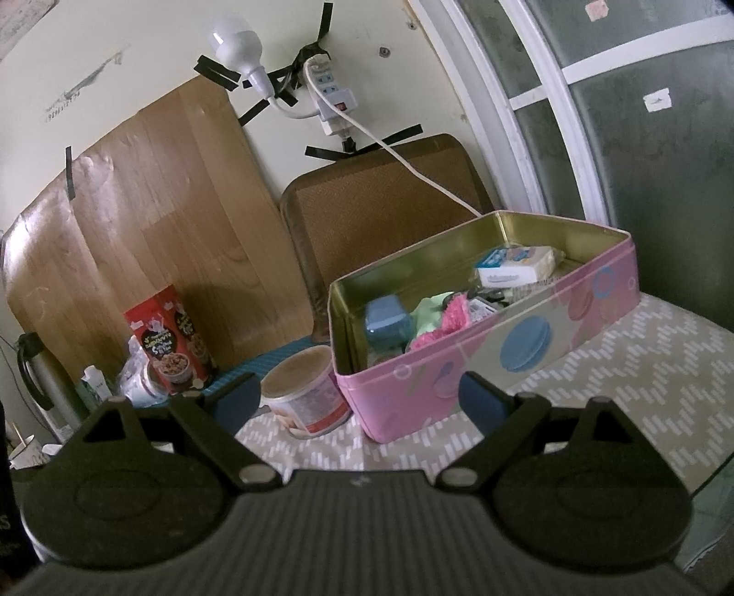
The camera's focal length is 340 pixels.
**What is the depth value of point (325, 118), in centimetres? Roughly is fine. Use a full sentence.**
From the viewpoint of this photo, point (325, 118) is 49 centimetres away.

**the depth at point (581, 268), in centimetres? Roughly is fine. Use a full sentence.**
Seen from the camera, point (581, 268) lies at a depth of 23 centimetres.

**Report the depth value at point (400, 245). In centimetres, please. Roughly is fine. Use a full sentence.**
The range from the camera to point (400, 245) is 59 centimetres.

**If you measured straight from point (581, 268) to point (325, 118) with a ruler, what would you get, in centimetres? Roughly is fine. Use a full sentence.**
The Euclidean distance from point (581, 268) to point (325, 118) measures 44 centimetres.

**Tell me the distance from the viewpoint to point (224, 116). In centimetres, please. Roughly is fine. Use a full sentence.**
Relative to the camera, point (224, 116) sits at a depth of 52 centimetres.

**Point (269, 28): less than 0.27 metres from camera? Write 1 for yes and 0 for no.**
0

